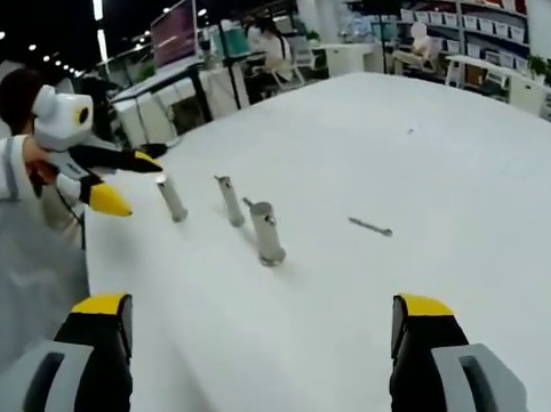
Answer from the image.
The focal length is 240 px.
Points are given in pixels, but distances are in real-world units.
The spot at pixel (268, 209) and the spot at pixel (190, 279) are 11.5 centimeters apart.
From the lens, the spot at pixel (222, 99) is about 201.0 centimeters away.
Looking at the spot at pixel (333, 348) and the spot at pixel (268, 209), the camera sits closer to the spot at pixel (333, 348).
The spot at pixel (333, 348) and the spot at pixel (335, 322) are 2.4 centimeters apart.
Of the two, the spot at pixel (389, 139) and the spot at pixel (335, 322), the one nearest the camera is the spot at pixel (335, 322).
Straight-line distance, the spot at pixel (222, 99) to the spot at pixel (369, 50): 258.1 centimeters.
